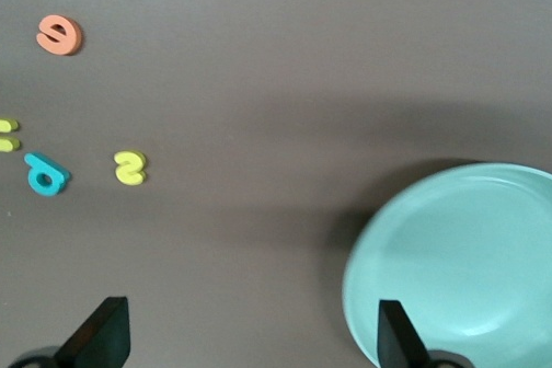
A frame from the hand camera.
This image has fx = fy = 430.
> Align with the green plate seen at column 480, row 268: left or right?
Right.
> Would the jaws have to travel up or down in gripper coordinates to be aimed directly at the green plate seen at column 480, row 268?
Down.
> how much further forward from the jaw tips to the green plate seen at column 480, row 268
Approx. 16.3 centimetres.
